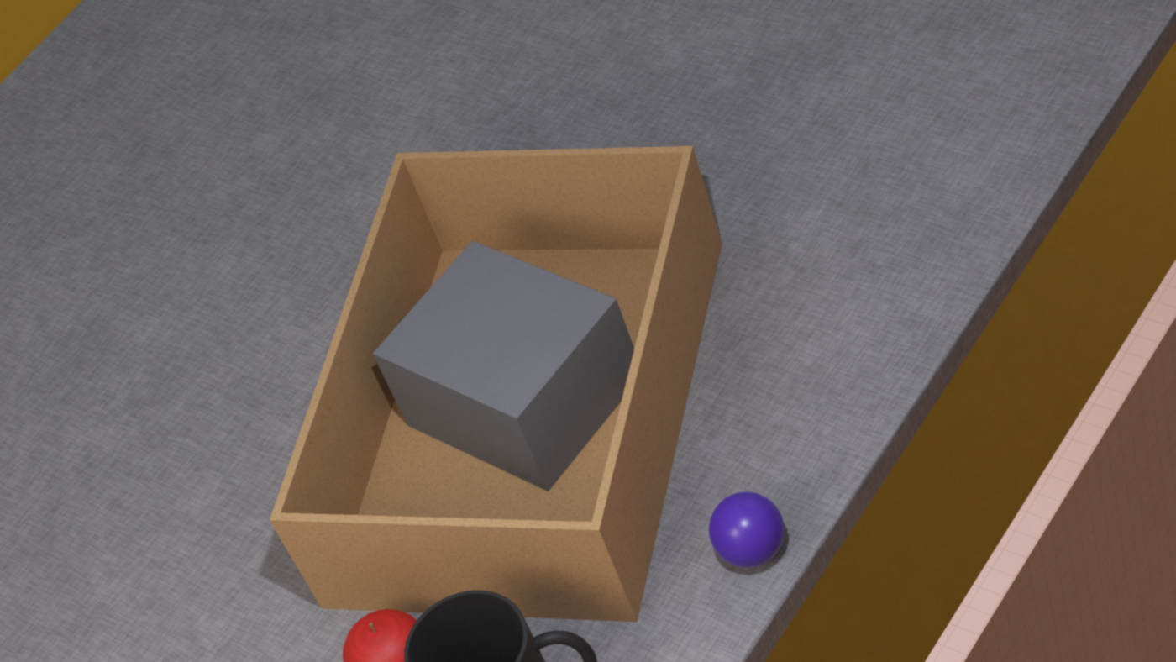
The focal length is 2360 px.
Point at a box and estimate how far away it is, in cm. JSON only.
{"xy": [509, 364], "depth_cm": 184.4}
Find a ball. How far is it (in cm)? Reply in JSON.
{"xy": [746, 529], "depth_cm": 174.6}
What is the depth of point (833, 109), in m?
2.080
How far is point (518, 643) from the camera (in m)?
1.727
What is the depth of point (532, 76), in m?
2.206
